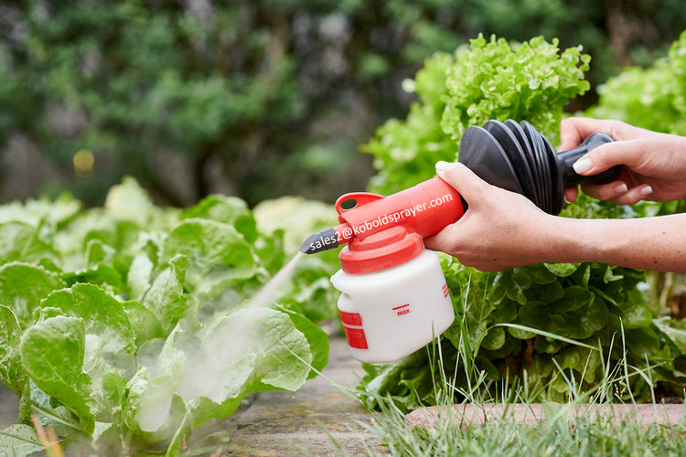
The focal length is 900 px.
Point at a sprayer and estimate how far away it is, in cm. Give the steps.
Pixel: (410, 216)
Edge pixels: (341, 314), (602, 133)
Size in the image = √((602 - 341)² + (314 - 133)²) = 318 px
Physical size ≈ 28.7 cm
Distance from the camera = focal length × physical size / size in the image = 900 × 28.7 / 318 = 81.2 cm
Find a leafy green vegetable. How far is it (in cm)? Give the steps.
Pixel: (475, 102)
Edge pixels: (374, 155), (581, 47)
Size in the image = √((581 - 374)² + (155 - 47)²) = 233 px
Physical size ≈ 25.2 cm
Distance from the camera = focal length × physical size / size in the image = 900 × 25.2 / 233 = 97.3 cm
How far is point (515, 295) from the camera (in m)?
0.887
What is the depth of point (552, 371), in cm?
91.0
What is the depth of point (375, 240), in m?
0.807
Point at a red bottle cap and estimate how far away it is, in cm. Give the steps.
Pixel: (380, 250)
Edge pixels: (340, 261), (422, 239)
Size in the image = √((422 - 340)² + (261 - 239)²) = 85 px
Physical size ≈ 7.5 cm
Distance from the camera = focal length × physical size / size in the image = 900 × 7.5 / 85 = 79.4 cm
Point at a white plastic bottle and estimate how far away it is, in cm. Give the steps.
Pixel: (394, 308)
Edge pixels: (345, 331), (445, 283)
Size in the image = √((445 - 345)² + (331 - 283)²) = 111 px
Physical size ≈ 9.9 cm
Distance from the camera = focal length × physical size / size in the image = 900 × 9.9 / 111 = 80.3 cm
